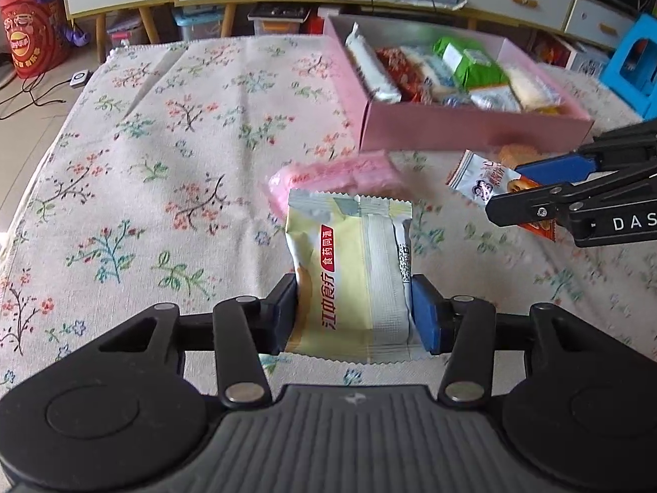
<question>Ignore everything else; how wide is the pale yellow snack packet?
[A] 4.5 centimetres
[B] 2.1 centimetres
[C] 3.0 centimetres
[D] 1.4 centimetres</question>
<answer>[A]</answer>
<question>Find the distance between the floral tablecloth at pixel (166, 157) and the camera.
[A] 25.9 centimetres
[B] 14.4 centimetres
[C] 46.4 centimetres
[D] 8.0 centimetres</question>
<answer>[A]</answer>
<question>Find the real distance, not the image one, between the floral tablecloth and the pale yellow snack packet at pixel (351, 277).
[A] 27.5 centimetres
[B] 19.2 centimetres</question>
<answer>[B]</answer>
